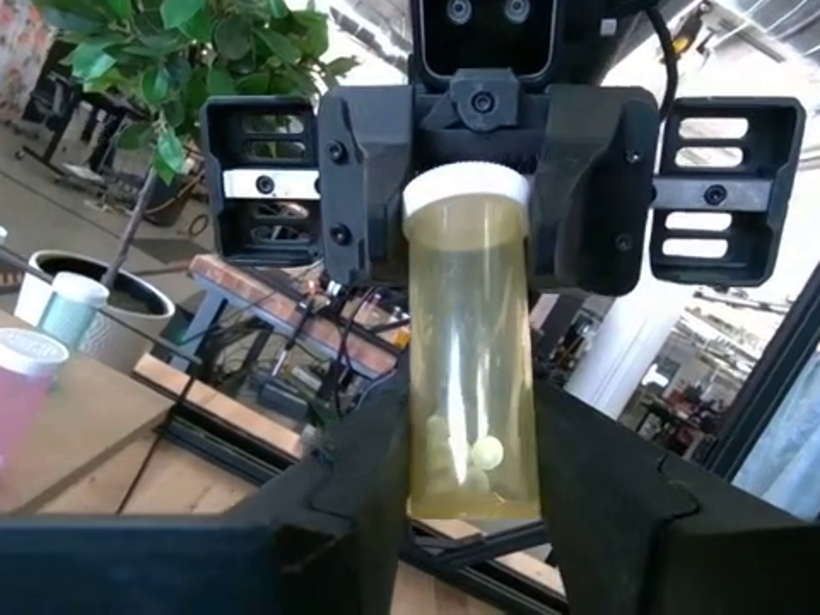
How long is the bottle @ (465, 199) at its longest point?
My estimate is 6.6 cm.

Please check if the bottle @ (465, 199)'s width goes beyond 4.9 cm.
nope

